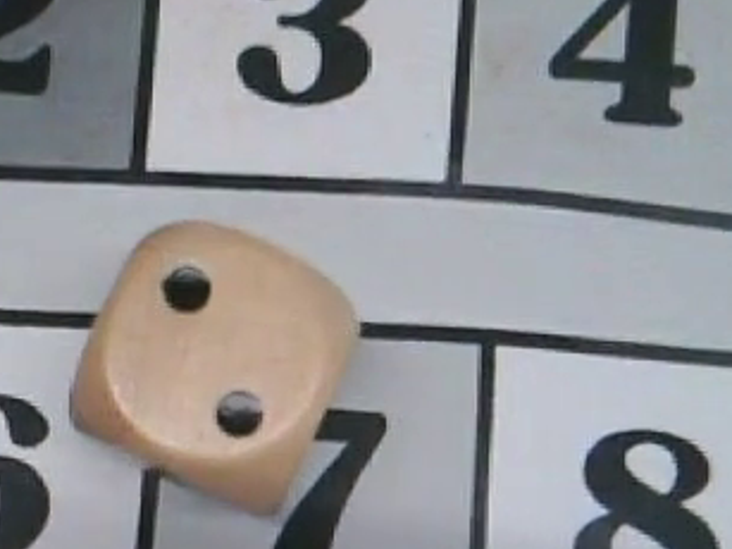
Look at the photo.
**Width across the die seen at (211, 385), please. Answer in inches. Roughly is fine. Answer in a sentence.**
Width-wise, the die seen at (211, 385) comes in at 1 in.

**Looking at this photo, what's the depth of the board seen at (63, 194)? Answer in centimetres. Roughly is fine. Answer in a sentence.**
In camera coordinates, the board seen at (63, 194) has a depth of 17 cm.

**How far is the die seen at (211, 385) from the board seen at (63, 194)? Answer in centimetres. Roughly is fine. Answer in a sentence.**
The distance separating the die seen at (211, 385) and the board seen at (63, 194) is roughly 5 cm.

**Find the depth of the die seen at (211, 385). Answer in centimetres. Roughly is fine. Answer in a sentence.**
The die seen at (211, 385) sits 13 cm from the camera.

